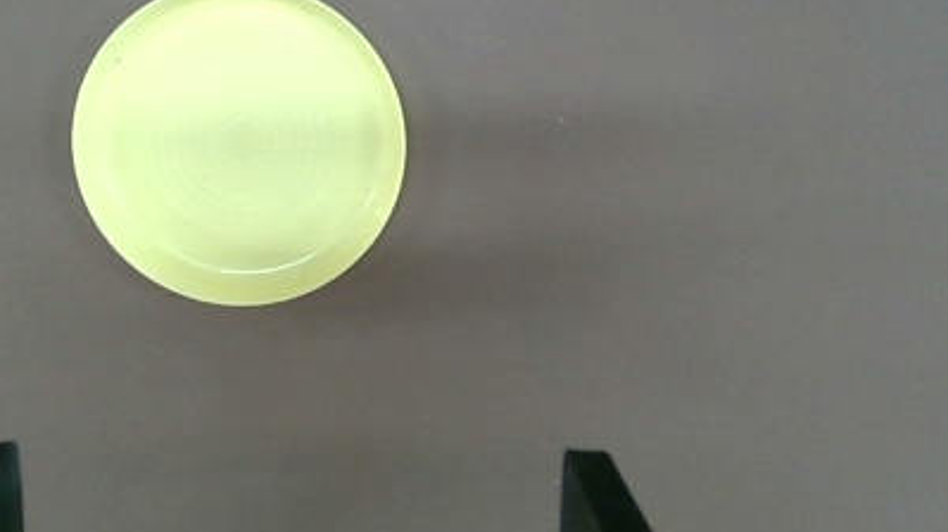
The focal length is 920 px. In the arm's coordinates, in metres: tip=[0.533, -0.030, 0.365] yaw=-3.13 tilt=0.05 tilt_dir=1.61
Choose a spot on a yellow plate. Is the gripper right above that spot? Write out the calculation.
Yellow plate: pixel (238, 143)
Going straight down, the gripper lands at: (333, 136)
Offset right in the image: about -0.054 m
Offset up in the image: about -0.003 m
Image right, in the arm's axes = (cos(yaw), sin(yaw)) = (cos(-3.13), sin(-3.13)) = (-1.000, -0.012)
Image up, in the arm's axes = (-sin(yaw), cos(yaw)) = (0.012, -1.000)
Move = offset right * image right + offset up * image up = -0.054 * (-1.000, -0.012) + (-0.003) * (0.012, -1.000) = (0.054, 0.004) m
New position = tip + move = (0.533, -0.030) + (0.054, 0.004) = (0.587, -0.026) m
Length of the move = sqrt(0.054^2 + 0.004^2) = 0.054 m
Lined up (within 0.02 m)? 0.054 >= 0.02, so no
